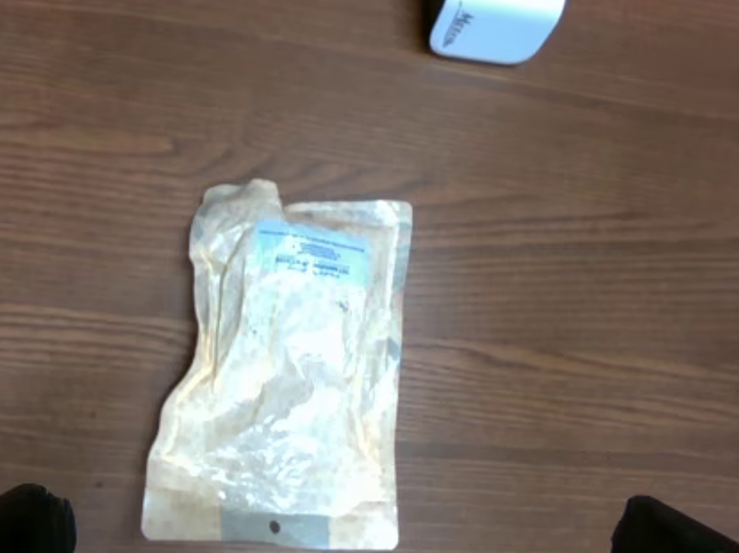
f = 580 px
[request] Horizontal and vertical move so the jaws point at the white barcode scanner?
A. 11 cm right, 8 cm up
B. 11 cm left, 8 cm down
C. 11 cm right, 8 cm down
D. 11 cm left, 8 cm up
[reply] A
[request] I want to know the distance between the gripper fingertips and the pale pouch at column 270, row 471.
A. 43 cm
B. 26 cm
C. 10 cm
D. 16 cm
[reply] B
[request] What's the distance to the white barcode scanner from the camera position?
A. 191 cm
B. 69 cm
C. 115 cm
D. 42 cm
[reply] D
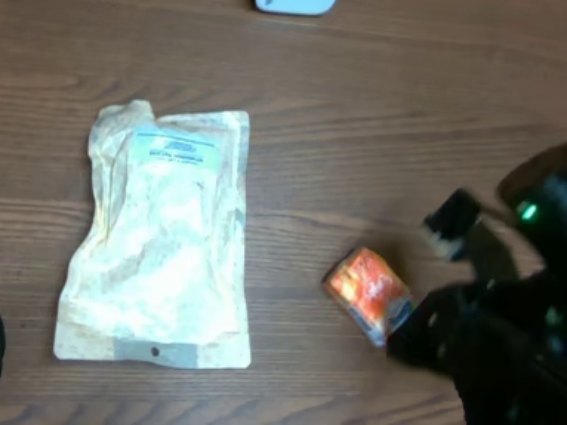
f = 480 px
[request] I want to know the distance between the gripper fingertips and the pale pouch.
A. 31 cm
B. 22 cm
[reply] A
